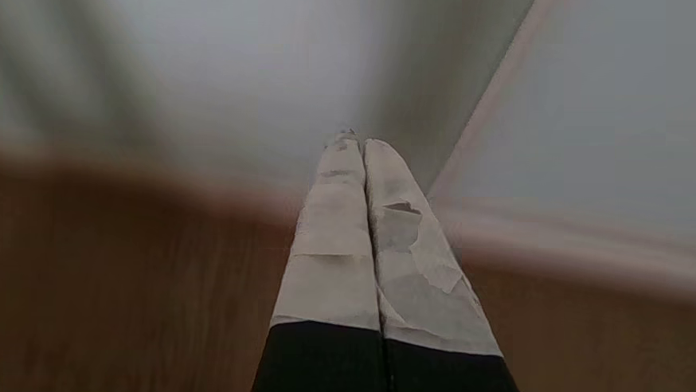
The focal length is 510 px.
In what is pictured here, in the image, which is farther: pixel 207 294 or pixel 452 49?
pixel 207 294

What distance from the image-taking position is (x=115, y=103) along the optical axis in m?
0.619

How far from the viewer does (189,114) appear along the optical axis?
614 mm

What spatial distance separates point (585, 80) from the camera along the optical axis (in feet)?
1.606

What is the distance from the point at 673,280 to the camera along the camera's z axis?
0.778m

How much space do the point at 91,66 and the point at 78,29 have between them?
0.197 feet

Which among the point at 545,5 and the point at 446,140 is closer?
the point at 545,5

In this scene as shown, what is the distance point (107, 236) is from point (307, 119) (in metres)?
0.358

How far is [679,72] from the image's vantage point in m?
0.463

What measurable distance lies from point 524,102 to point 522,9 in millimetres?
126

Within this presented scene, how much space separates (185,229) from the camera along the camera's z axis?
2.437ft

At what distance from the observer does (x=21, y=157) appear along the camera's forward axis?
2.414 feet

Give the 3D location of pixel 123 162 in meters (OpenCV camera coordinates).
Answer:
(-0.329, -0.049, 0.722)

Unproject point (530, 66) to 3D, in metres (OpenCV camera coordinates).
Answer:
(0.168, -0.120, 0.480)

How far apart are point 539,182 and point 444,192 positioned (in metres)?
0.124

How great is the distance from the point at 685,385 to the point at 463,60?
581 millimetres

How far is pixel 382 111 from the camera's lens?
575 mm

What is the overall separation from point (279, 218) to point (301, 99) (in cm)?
23.6

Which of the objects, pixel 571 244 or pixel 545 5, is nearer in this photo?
pixel 545 5

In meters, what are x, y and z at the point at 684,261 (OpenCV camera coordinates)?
(0.480, 0.093, 0.765)

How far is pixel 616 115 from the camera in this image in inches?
20.80
